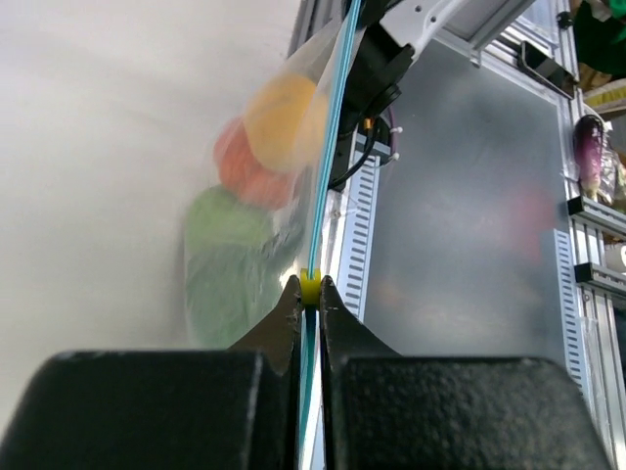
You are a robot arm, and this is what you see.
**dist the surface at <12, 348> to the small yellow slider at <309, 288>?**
approximately 30.8 centimetres

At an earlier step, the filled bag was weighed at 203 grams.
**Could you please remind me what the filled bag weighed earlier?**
The filled bag weighed 203 grams.

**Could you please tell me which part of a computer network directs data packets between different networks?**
A router.

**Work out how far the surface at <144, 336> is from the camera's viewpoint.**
approximately 34.7 centimetres

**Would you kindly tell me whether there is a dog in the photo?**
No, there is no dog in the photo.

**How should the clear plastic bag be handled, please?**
Gently, without tearing the plastic.

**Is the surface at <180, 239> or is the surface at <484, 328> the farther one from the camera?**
the surface at <484, 328>

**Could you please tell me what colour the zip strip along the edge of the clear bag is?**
The zip strip is light blue-teal.

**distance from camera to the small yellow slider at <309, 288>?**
approximately 13.1 centimetres

